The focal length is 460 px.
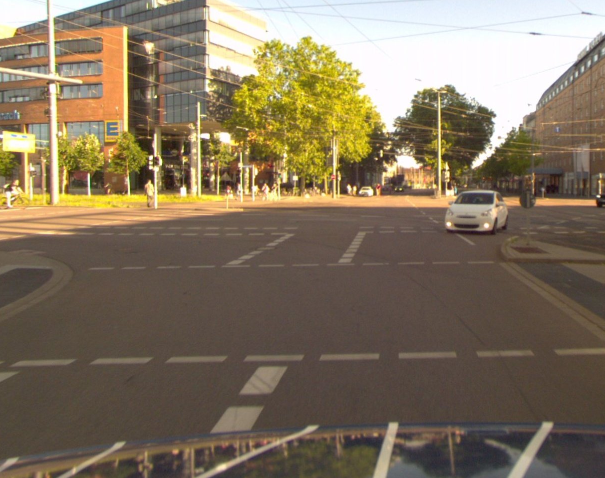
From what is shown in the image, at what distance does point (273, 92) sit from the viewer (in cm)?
5446

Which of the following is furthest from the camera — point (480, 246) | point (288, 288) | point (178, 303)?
point (480, 246)

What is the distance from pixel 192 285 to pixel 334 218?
14115mm

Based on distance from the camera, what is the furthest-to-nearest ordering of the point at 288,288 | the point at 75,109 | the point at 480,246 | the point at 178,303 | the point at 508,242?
the point at 75,109 > the point at 508,242 > the point at 480,246 > the point at 288,288 > the point at 178,303

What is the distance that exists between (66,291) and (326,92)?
50719 mm

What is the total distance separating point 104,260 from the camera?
486 inches

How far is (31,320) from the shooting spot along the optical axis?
283 inches

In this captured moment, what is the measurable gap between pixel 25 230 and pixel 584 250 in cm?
1943

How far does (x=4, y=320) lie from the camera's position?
729cm

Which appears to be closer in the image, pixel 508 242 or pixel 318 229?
pixel 508 242

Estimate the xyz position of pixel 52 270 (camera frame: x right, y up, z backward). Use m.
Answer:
(-5.24, -0.62, -11.42)

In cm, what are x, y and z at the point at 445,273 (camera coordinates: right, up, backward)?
(272, -66, -824)

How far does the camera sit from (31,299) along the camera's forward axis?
27.7ft

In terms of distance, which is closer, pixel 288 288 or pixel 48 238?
pixel 288 288

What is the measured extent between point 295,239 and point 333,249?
277cm

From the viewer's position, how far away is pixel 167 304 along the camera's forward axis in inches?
294

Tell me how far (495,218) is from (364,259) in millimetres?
6315

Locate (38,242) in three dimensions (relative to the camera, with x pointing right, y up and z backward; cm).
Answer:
(-789, -1, -1625)

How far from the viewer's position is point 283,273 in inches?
369

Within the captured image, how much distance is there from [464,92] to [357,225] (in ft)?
210

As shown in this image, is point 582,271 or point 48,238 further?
point 48,238

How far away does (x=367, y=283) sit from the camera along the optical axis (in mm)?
8011

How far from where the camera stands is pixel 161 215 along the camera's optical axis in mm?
25133
